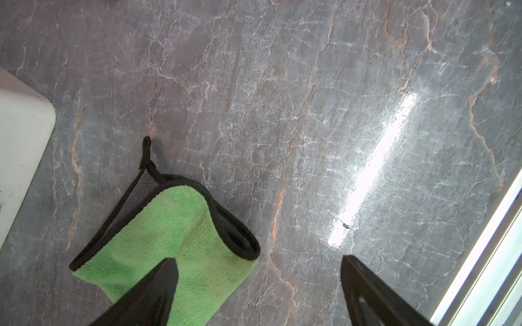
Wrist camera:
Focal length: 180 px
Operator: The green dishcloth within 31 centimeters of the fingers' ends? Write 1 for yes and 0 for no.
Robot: 1
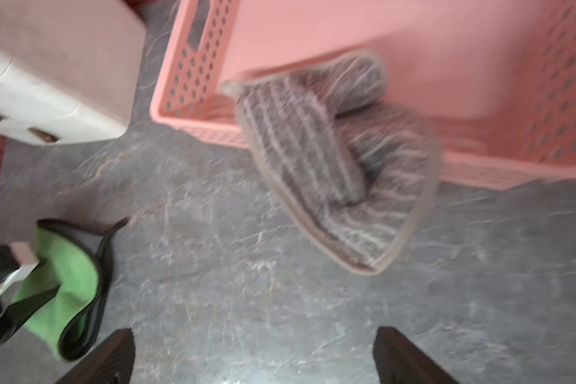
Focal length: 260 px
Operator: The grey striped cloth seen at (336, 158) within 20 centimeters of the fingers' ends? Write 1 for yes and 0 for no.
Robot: 1
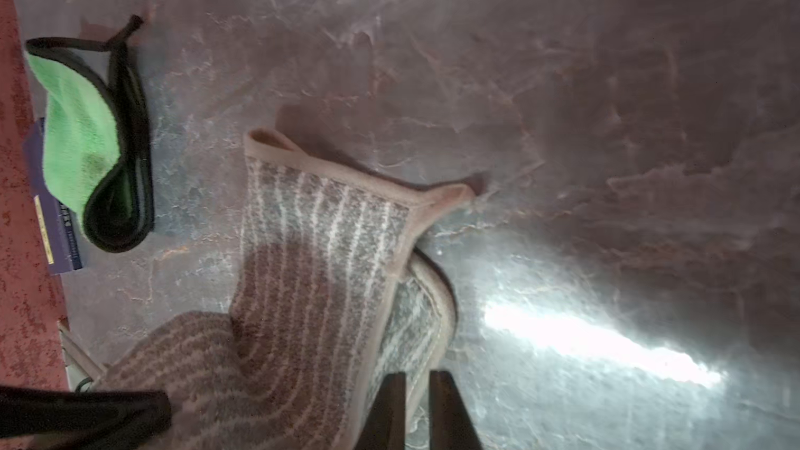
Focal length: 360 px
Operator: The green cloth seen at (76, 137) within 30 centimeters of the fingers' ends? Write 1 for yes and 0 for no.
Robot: 0
